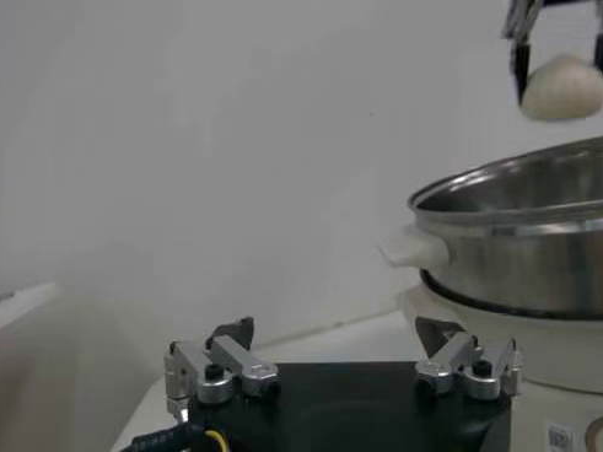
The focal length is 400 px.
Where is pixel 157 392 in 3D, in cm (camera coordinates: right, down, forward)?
(-22.0, 25.5, 62.0)

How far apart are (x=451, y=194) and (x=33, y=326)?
0.660 meters

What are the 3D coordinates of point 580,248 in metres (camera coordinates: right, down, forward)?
(0.158, 0.013, 0.222)

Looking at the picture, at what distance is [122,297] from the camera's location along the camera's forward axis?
653 millimetres

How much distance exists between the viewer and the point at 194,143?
0.616 meters

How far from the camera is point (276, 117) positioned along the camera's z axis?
0.614 meters

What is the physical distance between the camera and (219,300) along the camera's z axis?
0.661 meters

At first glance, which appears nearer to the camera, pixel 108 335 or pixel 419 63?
pixel 419 63

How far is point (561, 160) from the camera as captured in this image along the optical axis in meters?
0.429

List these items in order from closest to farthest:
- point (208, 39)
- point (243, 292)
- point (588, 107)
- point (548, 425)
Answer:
point (548, 425) → point (588, 107) → point (208, 39) → point (243, 292)

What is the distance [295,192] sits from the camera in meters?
0.634

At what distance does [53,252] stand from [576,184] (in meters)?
0.718

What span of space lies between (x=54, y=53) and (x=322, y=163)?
416mm

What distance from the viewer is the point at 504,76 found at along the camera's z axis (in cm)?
61.2

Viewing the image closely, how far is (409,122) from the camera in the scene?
0.621 meters

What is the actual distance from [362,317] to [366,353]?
11.4 cm

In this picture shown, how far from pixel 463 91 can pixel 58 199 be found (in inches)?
25.25

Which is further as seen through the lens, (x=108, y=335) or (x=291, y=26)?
(x=108, y=335)

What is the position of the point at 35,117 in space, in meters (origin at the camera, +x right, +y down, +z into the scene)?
(-0.389, -0.158, 0.598)

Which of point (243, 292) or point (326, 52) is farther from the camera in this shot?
point (243, 292)

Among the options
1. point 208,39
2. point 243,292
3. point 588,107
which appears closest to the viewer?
point 588,107

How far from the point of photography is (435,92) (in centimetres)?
61.4

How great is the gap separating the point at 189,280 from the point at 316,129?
0.312 m
